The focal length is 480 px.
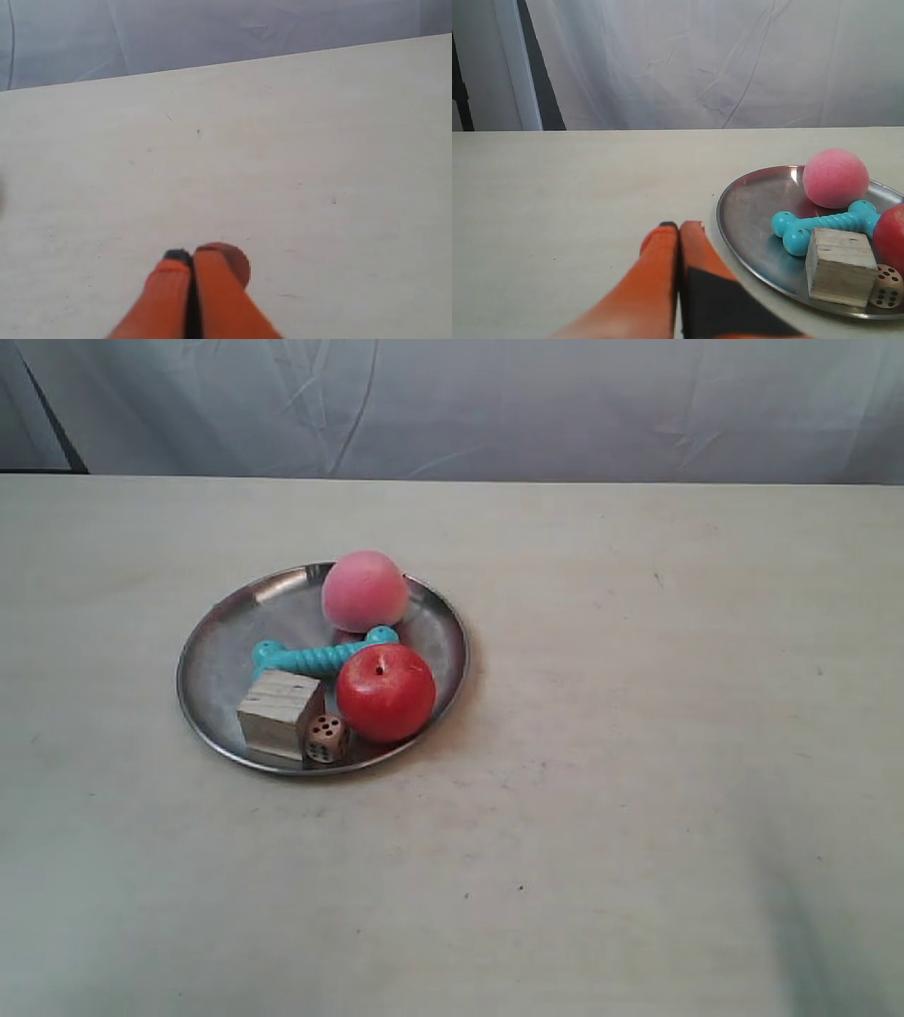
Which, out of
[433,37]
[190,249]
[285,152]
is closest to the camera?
[190,249]

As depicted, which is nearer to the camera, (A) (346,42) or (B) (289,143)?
(B) (289,143)

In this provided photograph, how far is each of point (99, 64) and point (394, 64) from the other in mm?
488

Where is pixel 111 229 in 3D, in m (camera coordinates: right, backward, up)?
(-0.103, -0.428, -0.054)

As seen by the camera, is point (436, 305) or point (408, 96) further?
point (408, 96)

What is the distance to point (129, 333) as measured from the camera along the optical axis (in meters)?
0.078

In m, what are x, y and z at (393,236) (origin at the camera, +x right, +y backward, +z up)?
(0.127, -0.377, -0.051)

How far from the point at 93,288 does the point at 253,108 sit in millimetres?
294

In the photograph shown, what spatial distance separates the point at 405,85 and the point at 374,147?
0.134m

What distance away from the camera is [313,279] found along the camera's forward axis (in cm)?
35.4

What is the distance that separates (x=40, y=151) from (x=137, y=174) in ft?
0.494

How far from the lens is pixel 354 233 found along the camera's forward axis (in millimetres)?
384

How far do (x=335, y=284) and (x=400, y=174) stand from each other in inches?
5.49

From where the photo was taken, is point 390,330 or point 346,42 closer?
point 390,330

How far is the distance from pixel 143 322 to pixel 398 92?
528 millimetres

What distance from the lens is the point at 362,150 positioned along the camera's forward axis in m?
0.474

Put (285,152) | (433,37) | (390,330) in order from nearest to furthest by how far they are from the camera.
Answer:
(390,330) → (285,152) → (433,37)

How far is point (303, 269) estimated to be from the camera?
362 millimetres

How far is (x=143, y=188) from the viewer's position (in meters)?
0.471

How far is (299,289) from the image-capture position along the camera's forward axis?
0.347 metres

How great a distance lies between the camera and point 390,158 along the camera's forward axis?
1.501ft

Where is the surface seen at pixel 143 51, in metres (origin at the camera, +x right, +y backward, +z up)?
(-0.142, -0.812, 0.202)

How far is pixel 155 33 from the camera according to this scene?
79.0 centimetres
